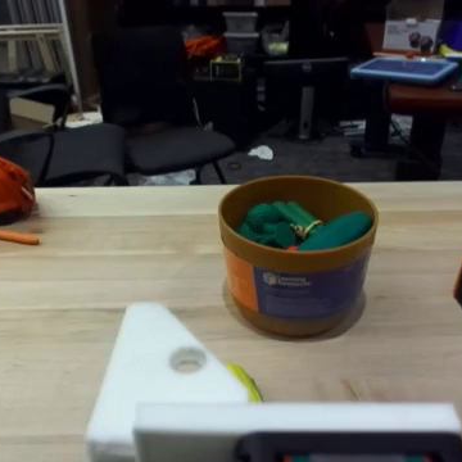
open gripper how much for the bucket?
roughly 118 mm
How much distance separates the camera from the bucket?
roughly 368 mm
